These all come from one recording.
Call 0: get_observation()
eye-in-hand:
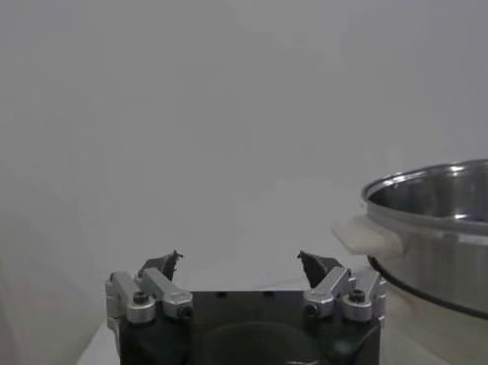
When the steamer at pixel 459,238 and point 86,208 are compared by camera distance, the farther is point 86,208.
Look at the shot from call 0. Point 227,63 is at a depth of 58.4 centimeters.
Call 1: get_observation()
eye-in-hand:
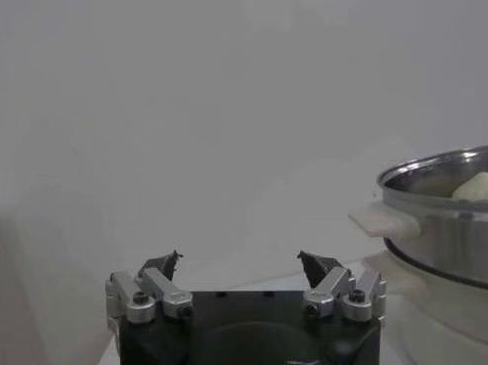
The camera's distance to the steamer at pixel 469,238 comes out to 27.6 centimeters.
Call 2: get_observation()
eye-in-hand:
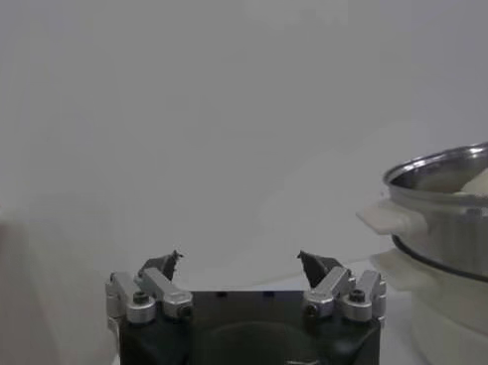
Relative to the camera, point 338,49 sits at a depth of 61.9 centimeters.
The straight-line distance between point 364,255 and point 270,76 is 42.0 centimeters.
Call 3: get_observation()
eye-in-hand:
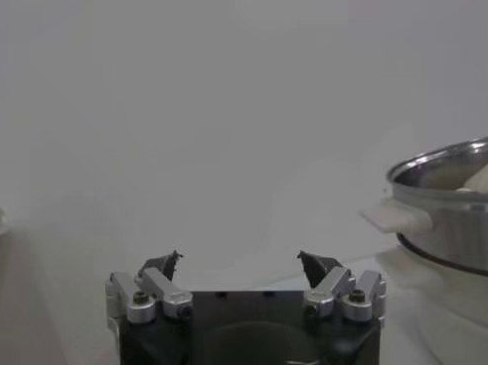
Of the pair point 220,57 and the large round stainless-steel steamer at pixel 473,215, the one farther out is point 220,57.
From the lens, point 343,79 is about 63.5 centimeters away.
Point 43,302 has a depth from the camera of 66.5 centimeters.
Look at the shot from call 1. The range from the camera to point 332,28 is 60.8 centimeters.
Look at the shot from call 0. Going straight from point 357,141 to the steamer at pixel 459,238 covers 41.1 centimeters.
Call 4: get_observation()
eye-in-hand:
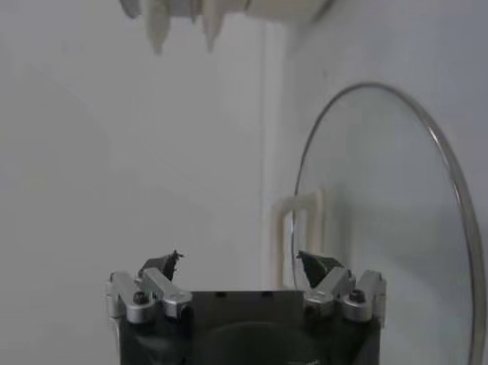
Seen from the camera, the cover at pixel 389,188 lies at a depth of 25.8 centimeters.
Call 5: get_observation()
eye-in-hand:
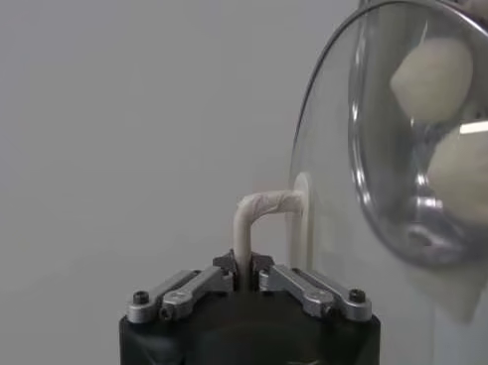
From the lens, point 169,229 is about 54.7 centimeters away.
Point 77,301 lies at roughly 53.2 centimeters from the camera.
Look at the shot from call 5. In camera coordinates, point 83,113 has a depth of 52.8 centimeters.
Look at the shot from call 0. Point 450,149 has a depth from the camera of 66.4 centimeters.
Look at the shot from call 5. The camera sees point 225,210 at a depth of 55.7 centimeters.
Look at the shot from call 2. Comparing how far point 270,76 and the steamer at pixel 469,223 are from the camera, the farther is point 270,76.
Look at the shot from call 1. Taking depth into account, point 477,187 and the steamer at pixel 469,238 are 17.7 centimeters apart.
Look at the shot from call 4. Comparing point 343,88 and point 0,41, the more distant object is point 0,41.
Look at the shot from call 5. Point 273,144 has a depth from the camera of 56.5 centimeters.
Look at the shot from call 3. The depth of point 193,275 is 68.7 centimeters.
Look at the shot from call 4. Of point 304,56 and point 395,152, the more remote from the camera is point 304,56.
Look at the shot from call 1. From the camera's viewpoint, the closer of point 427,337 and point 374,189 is point 427,337.
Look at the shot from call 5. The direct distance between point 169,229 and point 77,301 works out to 19.8 centimeters.
